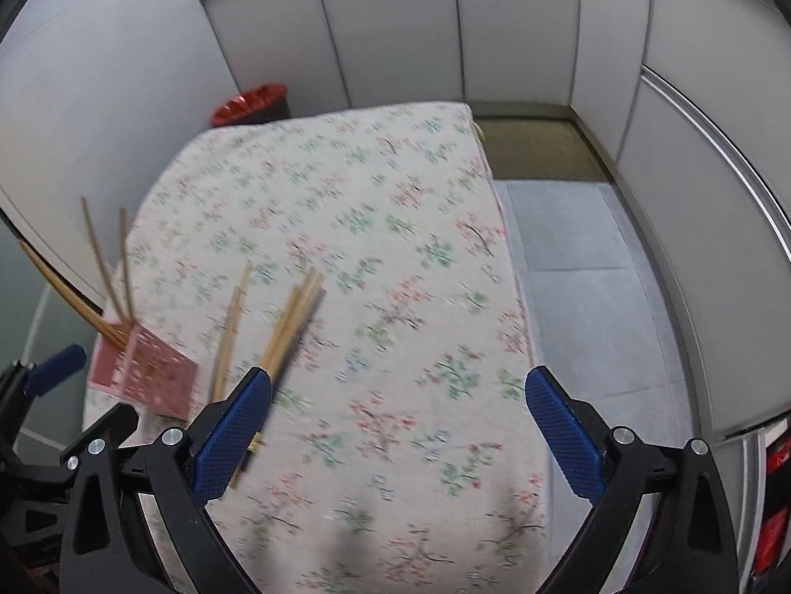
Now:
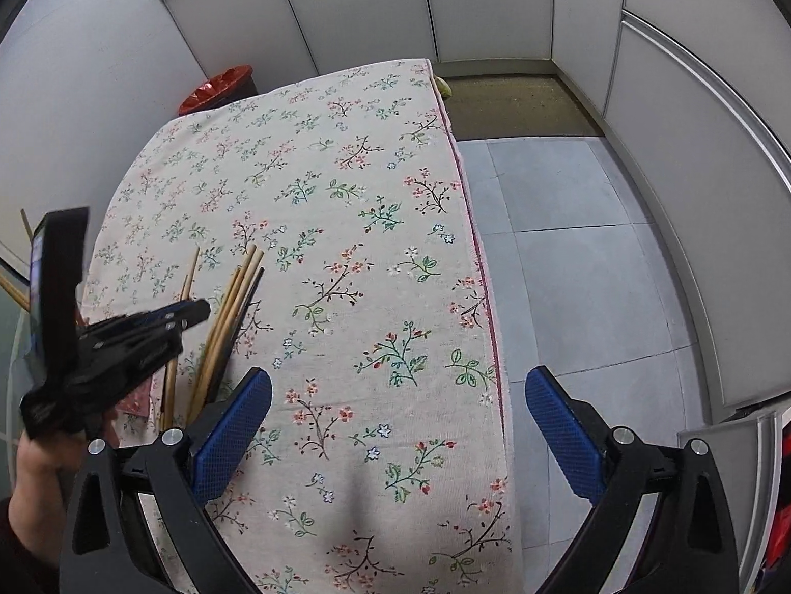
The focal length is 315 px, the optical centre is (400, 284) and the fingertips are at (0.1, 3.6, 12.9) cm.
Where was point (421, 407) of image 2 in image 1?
[474, 416]
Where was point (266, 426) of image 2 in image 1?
[328, 433]
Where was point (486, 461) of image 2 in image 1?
[527, 459]
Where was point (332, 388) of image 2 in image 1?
[394, 399]
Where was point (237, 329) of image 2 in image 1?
[296, 343]
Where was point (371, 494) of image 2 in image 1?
[428, 491]
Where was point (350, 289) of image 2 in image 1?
[411, 315]
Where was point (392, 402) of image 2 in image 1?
[449, 412]
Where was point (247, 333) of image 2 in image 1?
[308, 348]
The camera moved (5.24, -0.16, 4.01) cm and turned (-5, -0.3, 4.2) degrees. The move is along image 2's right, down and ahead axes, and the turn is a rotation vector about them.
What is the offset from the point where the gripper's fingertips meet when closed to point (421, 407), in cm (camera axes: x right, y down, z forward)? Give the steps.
Match in image 1: (474, 416)
Lens distortion: too large to triangulate
Depth ≈ 19.5 cm
Right of the camera ≈ 1.4 cm
Down from the camera ≈ 8.1 cm
Offset = (right, down, depth) - fingertips = (1.4, 8.1, 19.5) - (0.1, 3.6, 12.9) = (1.3, 4.5, 6.6) cm
Between the fingers? no
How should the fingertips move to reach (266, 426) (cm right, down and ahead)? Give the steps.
Match in image 1: (328, 433)
Lens distortion: too large to triangulate
Depth ≈ 20.8 cm
Right of the camera ≈ -10.3 cm
Down from the camera ≈ 10.9 cm
Offset = (right, down, depth) - fingertips = (-10.3, 10.9, 20.8) - (0.1, 3.6, 12.9) = (-10.4, 7.3, 7.9) cm
Between the fingers? no
